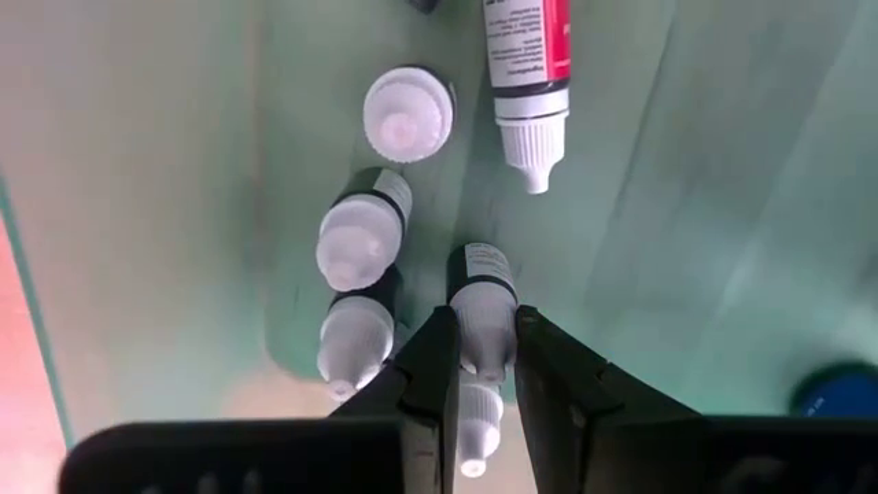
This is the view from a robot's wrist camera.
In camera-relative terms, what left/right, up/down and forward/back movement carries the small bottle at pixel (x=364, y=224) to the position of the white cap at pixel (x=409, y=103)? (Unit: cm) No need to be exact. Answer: right 1, then up 2, then back 1
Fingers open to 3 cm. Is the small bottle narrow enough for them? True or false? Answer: true
